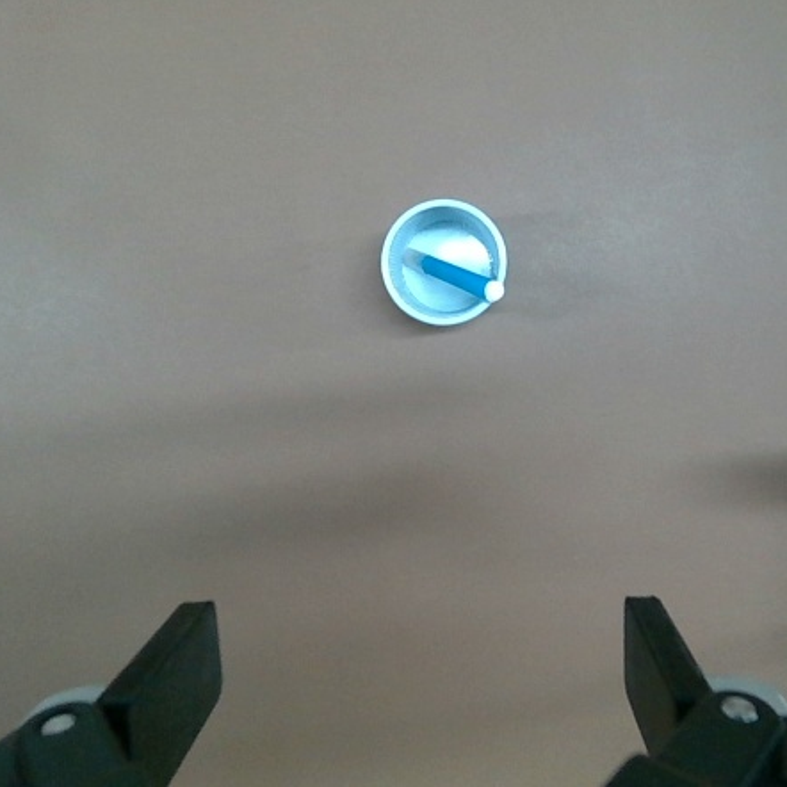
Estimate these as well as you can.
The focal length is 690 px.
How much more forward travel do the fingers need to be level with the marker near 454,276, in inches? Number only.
14.3
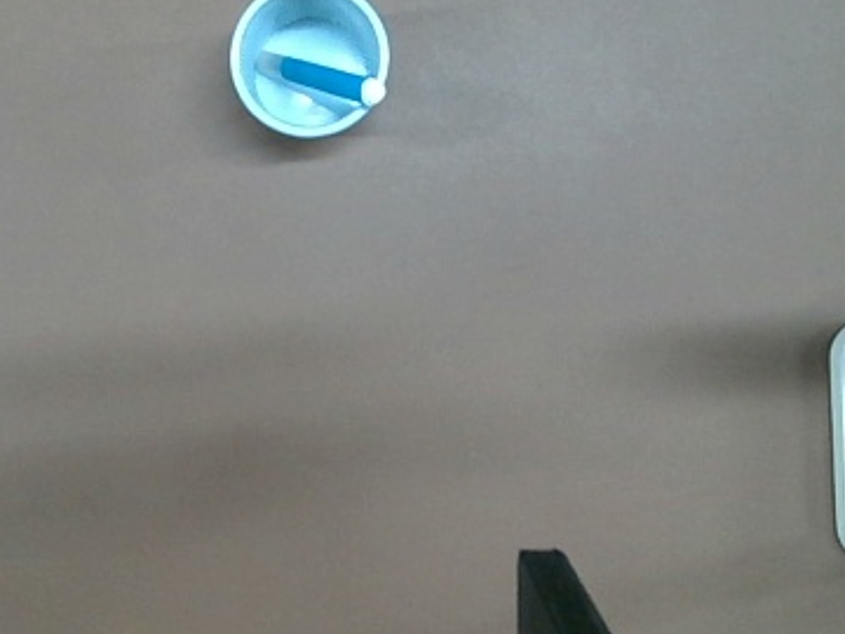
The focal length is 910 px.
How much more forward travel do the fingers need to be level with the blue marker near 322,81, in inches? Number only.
15.2
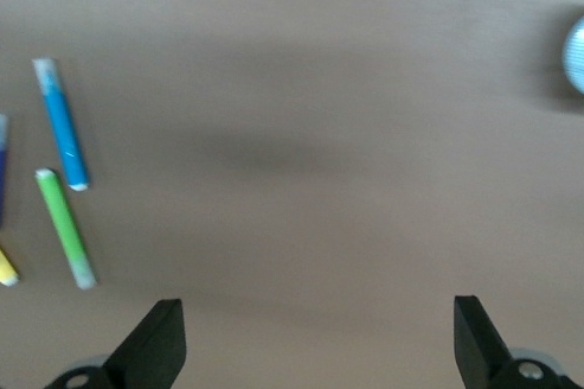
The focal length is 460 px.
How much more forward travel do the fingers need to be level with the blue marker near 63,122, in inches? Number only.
11.3
